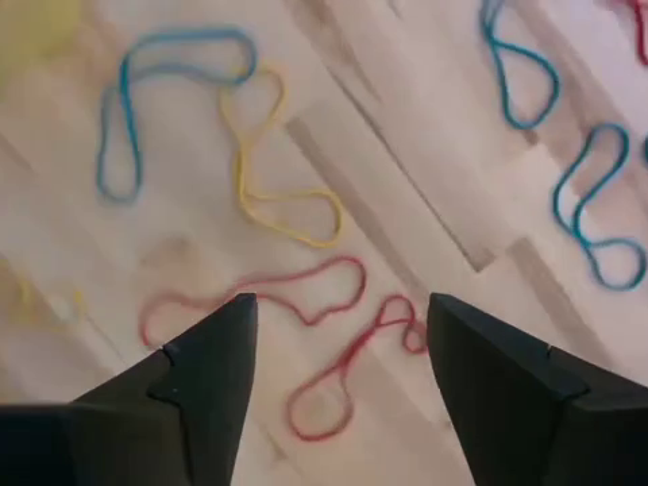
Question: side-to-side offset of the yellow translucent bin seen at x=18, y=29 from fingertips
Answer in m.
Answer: 0.175 meters to the left

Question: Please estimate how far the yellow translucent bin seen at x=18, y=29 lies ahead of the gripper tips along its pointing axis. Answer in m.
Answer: roughly 0.176 meters

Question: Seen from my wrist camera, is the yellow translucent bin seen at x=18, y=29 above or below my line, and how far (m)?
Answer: 0.083 meters up

